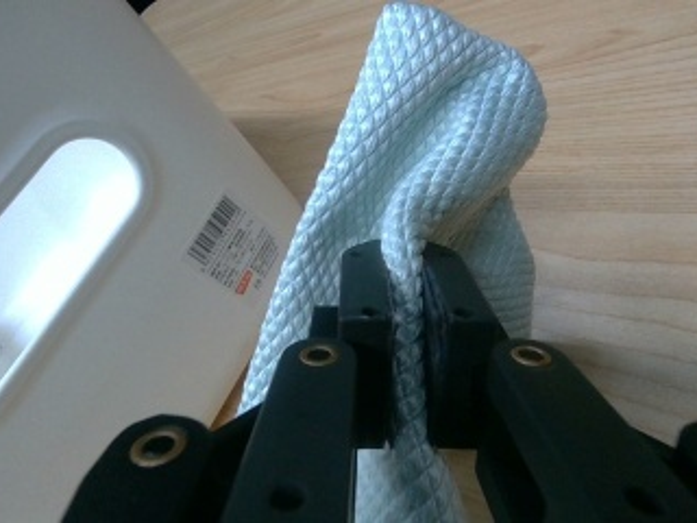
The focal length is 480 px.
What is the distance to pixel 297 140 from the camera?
280 millimetres

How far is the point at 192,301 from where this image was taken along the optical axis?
0.594 ft

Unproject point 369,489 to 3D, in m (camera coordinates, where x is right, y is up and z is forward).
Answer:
(0.004, -0.041, 0.086)

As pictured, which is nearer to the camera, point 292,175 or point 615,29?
point 615,29

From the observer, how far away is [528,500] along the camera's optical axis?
0.197 ft

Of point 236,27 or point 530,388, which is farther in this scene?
point 236,27

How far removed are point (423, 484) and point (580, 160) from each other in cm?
14.4

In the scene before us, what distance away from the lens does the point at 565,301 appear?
0.152 metres

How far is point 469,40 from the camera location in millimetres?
95

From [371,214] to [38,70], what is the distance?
0.333ft

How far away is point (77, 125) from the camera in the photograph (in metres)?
0.138

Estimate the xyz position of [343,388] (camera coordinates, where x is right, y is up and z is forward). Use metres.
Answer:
(-0.001, -0.017, 0.064)

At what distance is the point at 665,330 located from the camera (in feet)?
0.438

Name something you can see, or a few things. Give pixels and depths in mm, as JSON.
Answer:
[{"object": "pale blue cloth", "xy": [438, 153], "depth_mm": 97}]

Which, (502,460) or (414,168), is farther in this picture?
(414,168)

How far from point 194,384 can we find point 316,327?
0.126m

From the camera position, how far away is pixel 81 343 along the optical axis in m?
0.158

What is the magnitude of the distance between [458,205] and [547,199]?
0.308 ft
